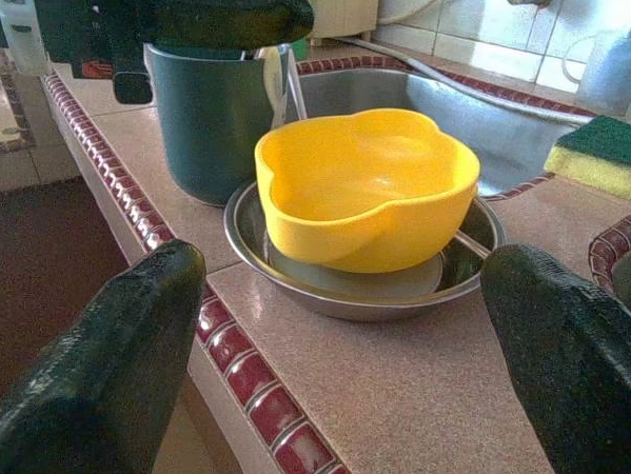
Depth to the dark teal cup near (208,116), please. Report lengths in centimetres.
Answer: 23.7 centimetres.
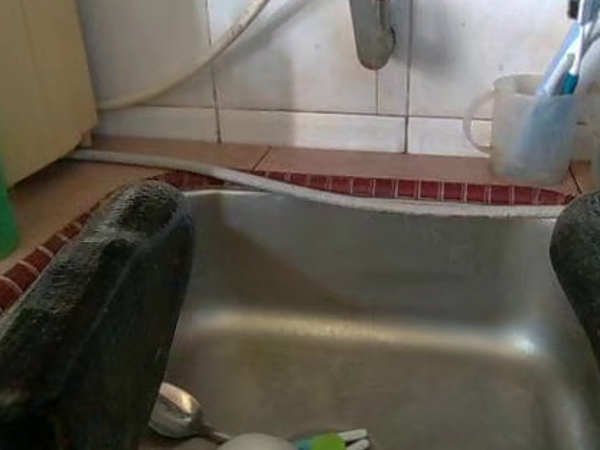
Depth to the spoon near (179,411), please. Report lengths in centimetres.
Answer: 45.6 centimetres.
